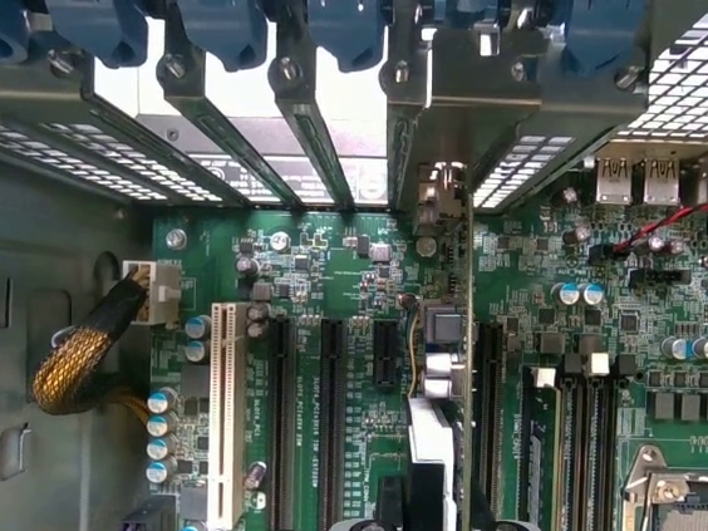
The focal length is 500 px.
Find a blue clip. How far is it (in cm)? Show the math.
Location: (229, 33)
Opposite edges: (188, 36), (266, 36)
Apparent size = 266 - 188 = 78 px
Actual size ≈ 1.2 cm
Distance from the camera = focal length · actual size / apparent size = 500 · 1.2 / 78 = 7.7 cm
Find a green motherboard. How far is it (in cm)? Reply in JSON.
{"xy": [354, 251], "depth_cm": 19.9}
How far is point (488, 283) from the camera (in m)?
0.20
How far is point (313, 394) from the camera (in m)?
0.20
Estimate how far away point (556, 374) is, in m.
0.19
